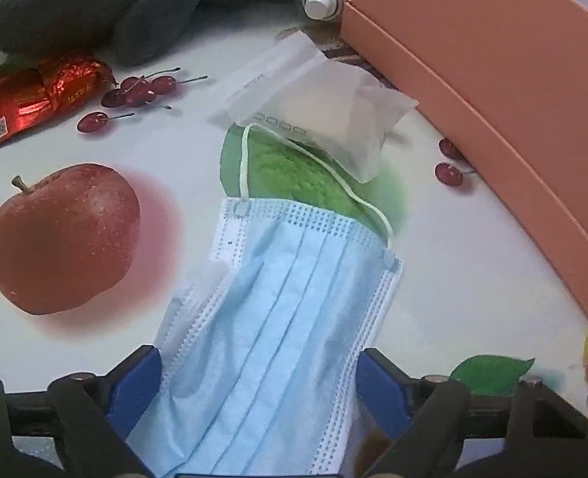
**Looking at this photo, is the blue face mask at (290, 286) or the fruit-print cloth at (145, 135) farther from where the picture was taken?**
the fruit-print cloth

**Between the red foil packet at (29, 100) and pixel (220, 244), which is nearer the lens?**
pixel (220, 244)

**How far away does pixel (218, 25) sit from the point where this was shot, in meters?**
0.307m

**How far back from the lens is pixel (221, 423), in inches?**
5.9in

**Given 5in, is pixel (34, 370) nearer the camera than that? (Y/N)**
N

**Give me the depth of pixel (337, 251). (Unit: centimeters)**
19.1cm

